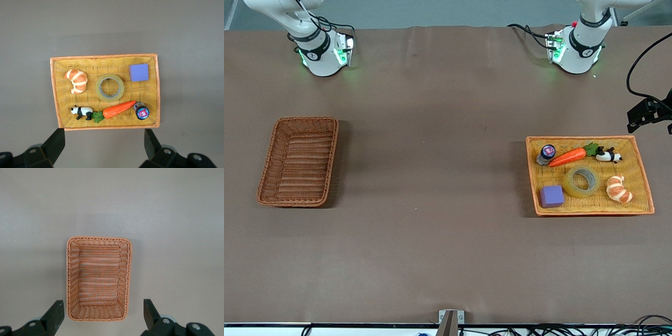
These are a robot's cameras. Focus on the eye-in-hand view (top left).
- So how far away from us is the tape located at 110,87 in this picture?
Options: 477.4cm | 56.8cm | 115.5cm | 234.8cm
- 56.8cm
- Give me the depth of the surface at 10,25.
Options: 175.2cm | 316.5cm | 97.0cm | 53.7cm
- 53.7cm
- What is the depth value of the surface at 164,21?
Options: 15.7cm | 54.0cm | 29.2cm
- 54.0cm
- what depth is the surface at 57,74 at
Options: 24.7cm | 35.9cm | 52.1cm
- 52.1cm
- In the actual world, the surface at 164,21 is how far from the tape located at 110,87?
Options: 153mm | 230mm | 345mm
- 345mm
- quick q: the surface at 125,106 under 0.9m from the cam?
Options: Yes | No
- Yes
